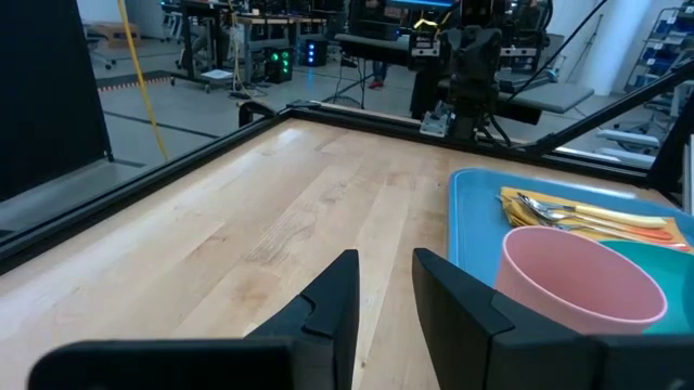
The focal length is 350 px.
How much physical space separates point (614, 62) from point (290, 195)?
16.042ft

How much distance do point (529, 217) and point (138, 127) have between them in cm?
299.5

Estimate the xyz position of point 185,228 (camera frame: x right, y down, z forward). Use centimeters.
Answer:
(-17.5, 3.2, 37.2)

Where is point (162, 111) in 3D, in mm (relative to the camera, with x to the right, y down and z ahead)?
(-1662, -771, 3084)

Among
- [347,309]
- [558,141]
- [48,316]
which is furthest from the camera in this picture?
[558,141]

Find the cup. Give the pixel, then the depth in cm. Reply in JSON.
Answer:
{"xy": [580, 283], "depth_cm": 22.3}

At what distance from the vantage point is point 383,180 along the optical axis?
1.760ft

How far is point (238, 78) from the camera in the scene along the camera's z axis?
3.769 metres

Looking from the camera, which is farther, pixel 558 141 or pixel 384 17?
pixel 384 17

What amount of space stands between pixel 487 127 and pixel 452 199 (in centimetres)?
34.4

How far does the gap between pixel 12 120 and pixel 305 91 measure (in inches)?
102.32

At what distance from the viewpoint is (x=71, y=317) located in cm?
25.7

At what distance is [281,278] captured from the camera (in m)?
0.320

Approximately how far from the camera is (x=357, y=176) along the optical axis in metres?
0.537

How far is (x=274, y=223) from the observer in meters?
0.398

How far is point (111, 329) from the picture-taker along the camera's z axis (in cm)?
25.3

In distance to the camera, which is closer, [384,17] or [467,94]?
[467,94]

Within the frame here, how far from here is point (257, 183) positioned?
0.479 meters
